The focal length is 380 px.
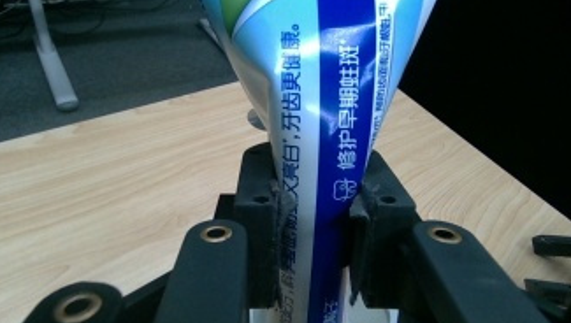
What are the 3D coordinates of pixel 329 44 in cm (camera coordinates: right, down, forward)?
(0.8, -2.2, 7.1)

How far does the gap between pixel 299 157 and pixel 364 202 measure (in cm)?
1.8

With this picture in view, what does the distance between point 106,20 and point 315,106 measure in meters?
1.982

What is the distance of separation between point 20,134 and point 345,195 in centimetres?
142.2

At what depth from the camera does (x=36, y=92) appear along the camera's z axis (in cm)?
133.9

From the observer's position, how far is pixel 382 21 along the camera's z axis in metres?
0.071

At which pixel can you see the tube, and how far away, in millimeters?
(318,118), 75 millimeters

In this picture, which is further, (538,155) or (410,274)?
(538,155)

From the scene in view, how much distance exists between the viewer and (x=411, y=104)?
59.7cm

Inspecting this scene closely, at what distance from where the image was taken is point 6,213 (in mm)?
337

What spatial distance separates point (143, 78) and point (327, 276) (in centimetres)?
157.9

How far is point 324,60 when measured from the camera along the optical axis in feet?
0.234

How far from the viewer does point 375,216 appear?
0.254ft

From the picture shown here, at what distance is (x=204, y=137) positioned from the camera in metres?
0.456

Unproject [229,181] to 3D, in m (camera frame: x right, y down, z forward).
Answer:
(-0.062, 0.022, 0.419)

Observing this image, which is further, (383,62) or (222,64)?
(222,64)

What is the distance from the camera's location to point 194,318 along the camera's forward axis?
5.2 cm
